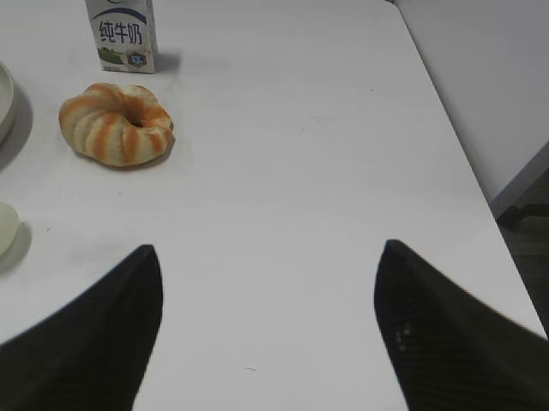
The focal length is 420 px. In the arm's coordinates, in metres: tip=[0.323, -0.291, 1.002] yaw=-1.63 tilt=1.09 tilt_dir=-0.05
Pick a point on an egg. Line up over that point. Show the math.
Egg: at (8, 228)
Spot straight below the gripper: below the picture
Offset right in the picture: about -0.207 m
Offset up in the picture: about 0.132 m
Picture right, in the arm's axes = (cos(yaw), sin(yaw)) = (cos(-1.63), sin(-1.63)) = (-0.059, -0.998)
Picture up, in the arm's axes = (-sin(yaw), cos(yaw)) = (0.998, -0.059)
Move = offset right * picture right + offset up * picture up = -0.207 * (-0.059, -0.998) + 0.132 * (0.998, -0.059) = (0.144, 0.199) m
Goal = tip + move = (0.323, -0.291) + (0.144, 0.199) = (0.467, -0.092) m
Distance to move = sqrt(0.144^2 + 0.199^2) = 0.246 m
Lined up before the move (within 0.02 m)? 0.246 >= 0.02, so no
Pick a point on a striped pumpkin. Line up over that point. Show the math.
Striped pumpkin: at (116, 123)
Spot straight below the gripper: below the picture
Offset right in the picture: about -0.141 m
Offset up in the picture: about 0.238 m
Picture right, in the arm's axes = (cos(yaw), sin(yaw)) = (cos(-1.63), sin(-1.63)) = (-0.059, -0.998)
Picture up, in the arm's axes = (-sin(yaw), cos(yaw)) = (0.998, -0.059)
Move = offset right * picture right + offset up * picture up = -0.141 * (-0.059, -0.998) + 0.238 * (0.998, -0.059) = (0.246, 0.127) m
Goal = tip + move = (0.323, -0.291) + (0.246, 0.127) = (0.569, -0.164) m
Distance to move = sqrt(0.246^2 + 0.127^2) = 0.277 m
Lined up before the move (within 0.02 m)? 0.277 >= 0.02, so no
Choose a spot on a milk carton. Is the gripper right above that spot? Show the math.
Milk carton: at (122, 35)
Spot straight below the gripper: below the picture
Offset right in the picture: about -0.161 m
Offset up in the picture: about 0.374 m
Picture right, in the arm's axes = (cos(yaw), sin(yaw)) = (cos(-1.63), sin(-1.63)) = (-0.059, -0.998)
Picture up, in the arm's axes = (-sin(yaw), cos(yaw)) = (0.998, -0.059)
Move = offset right * picture right + offset up * picture up = -0.161 * (-0.059, -0.998) + 0.374 * (0.998, -0.059) = (0.383, 0.139) m
Goal = tip + move = (0.323, -0.291) + (0.383, 0.139) = (0.706, -0.152) m
Distance to move = sqrt(0.383^2 + 0.139^2) = 0.407 m
Lined up (within 0.02 m)? 0.407 >= 0.02, so no
